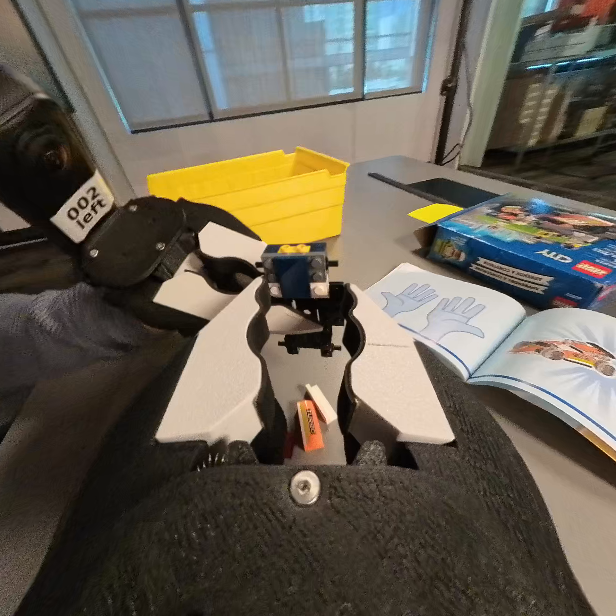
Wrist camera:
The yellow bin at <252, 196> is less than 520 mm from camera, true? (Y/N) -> Y
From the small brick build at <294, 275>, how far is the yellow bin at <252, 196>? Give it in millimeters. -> Roughly 237 mm
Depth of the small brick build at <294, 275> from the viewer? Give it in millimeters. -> Roughly 133 mm
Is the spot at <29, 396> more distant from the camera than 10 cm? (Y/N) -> Y
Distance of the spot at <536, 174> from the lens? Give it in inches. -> Roughly 102.4 in
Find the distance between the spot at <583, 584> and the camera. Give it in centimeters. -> Roughly 11.7 cm
